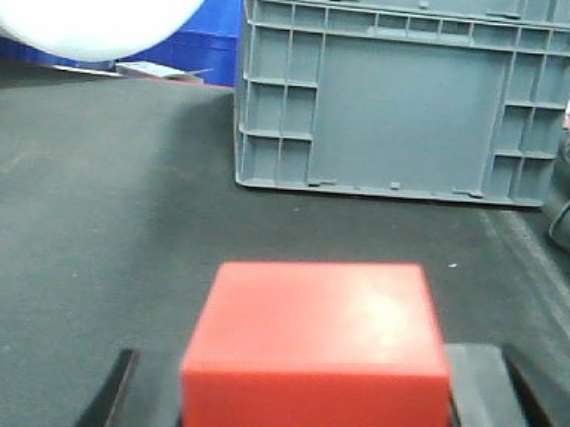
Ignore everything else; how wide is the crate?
approximately 21.7 cm
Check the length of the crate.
approximately 38.8 cm
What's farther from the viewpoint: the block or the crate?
the crate
